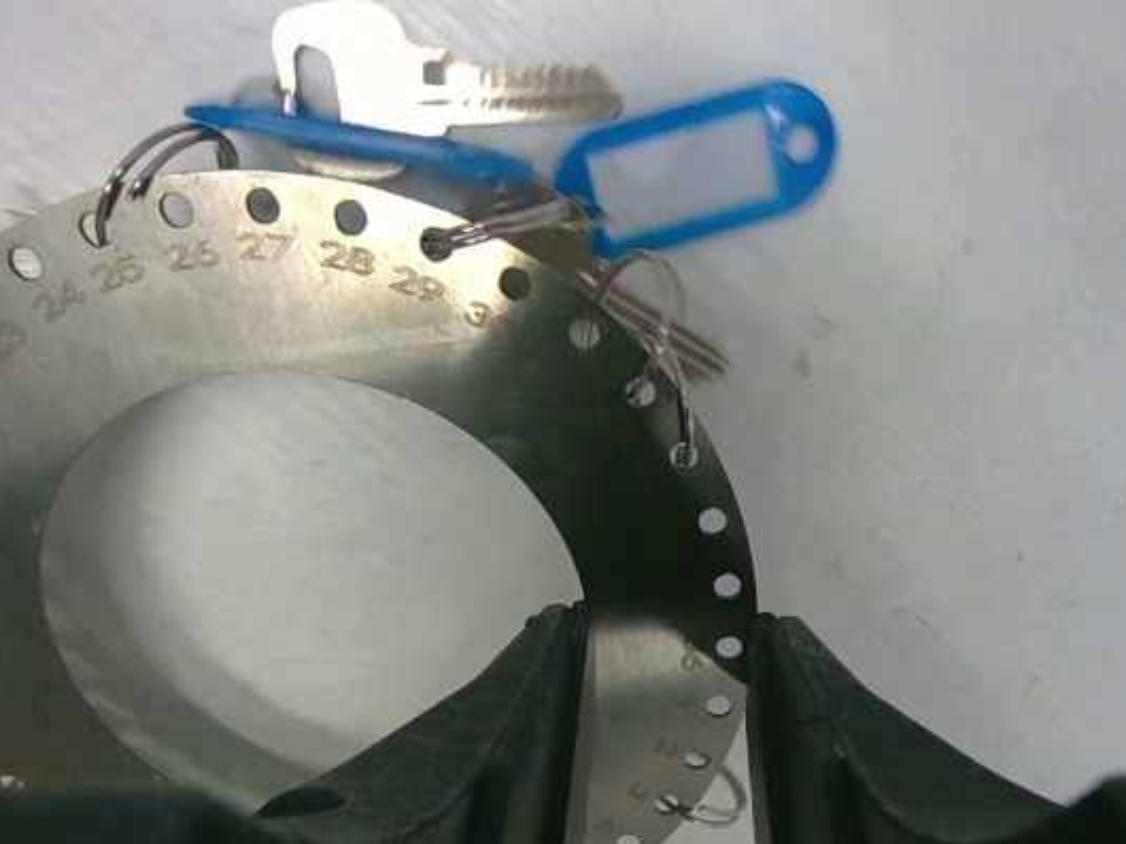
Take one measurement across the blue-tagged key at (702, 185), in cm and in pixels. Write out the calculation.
Real size ≈ 2.1 cm
Opposite edges: (681, 107), (716, 232)
Size in pixels = √((716 − 681)² + (232 − 107)²) = 130 px
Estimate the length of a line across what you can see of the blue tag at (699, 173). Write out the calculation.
Real size ≈ 2.1 cm
Opposite edges: (681, 107), (716, 232)
Size in pixels = √((716 − 681)² + (232 − 107)²) = 130 px
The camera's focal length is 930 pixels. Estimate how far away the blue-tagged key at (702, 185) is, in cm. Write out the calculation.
Depth = focal length × real size / size in pixels = 930 × 2.1 / 130 = 15.0 cm
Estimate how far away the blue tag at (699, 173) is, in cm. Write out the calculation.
Depth = focal length × real size / size in pixels = 930 × 2.1 / 130 = 15.0 cm
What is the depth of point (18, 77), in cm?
13.7
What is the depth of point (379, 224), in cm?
12.1
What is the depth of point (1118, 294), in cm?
17.6
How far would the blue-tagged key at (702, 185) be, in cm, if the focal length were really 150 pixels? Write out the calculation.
Depth = focal length × real size / size in pixels = 150 × 2.1 / 130 = 2.4 cm
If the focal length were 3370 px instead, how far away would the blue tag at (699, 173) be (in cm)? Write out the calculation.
Depth = focal length × real size / size in pixels = 3370 × 2.1 / 130 = 54.4 cm
